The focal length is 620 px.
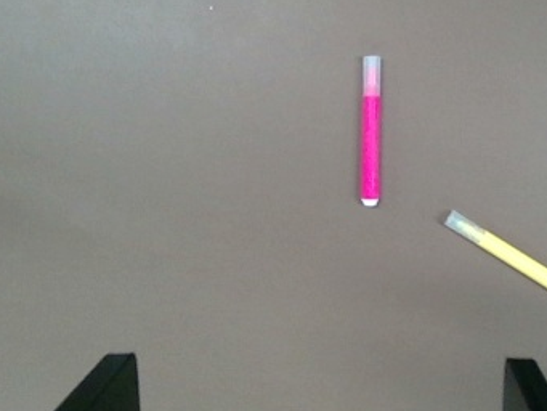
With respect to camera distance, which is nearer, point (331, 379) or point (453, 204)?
point (453, 204)

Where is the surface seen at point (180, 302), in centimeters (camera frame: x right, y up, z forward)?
(-8.2, -8.6, 59.3)

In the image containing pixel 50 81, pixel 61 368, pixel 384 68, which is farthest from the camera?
pixel 61 368

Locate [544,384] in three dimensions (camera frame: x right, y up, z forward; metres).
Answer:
(0.058, -0.039, 0.130)

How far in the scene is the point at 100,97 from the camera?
57.2cm

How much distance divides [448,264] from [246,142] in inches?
8.45

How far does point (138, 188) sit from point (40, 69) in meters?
0.135

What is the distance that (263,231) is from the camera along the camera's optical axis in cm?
57.5

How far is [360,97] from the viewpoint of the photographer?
0.546 metres

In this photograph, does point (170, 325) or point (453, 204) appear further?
point (170, 325)

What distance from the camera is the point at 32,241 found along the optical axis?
599 millimetres

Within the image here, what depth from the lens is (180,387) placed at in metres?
0.605

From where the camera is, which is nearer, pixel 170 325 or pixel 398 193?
pixel 398 193

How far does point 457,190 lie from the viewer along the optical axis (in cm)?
54.9

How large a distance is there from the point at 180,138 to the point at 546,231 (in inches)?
13.52

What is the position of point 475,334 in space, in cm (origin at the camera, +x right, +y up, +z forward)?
(18.8, -12.0, 56.8)

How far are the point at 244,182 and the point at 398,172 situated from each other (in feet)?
0.456

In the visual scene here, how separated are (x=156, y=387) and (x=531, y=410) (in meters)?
0.526

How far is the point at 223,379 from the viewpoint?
0.600 meters

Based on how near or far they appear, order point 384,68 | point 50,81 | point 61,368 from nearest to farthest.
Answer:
point 384,68
point 50,81
point 61,368

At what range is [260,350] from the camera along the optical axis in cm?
59.2

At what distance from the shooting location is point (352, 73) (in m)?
0.544

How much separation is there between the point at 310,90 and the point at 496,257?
0.229 metres
